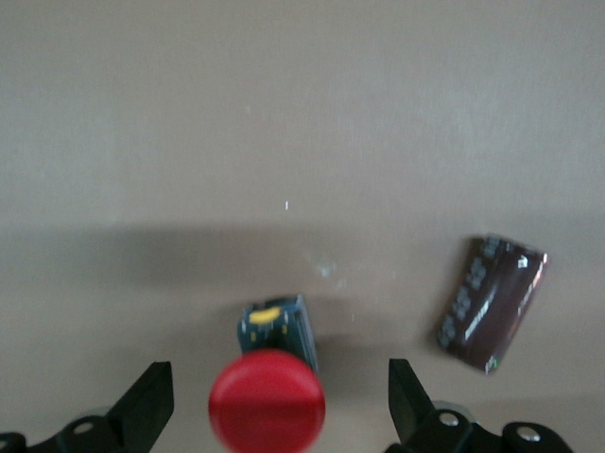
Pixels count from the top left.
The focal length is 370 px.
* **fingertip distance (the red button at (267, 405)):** 0.041 meters
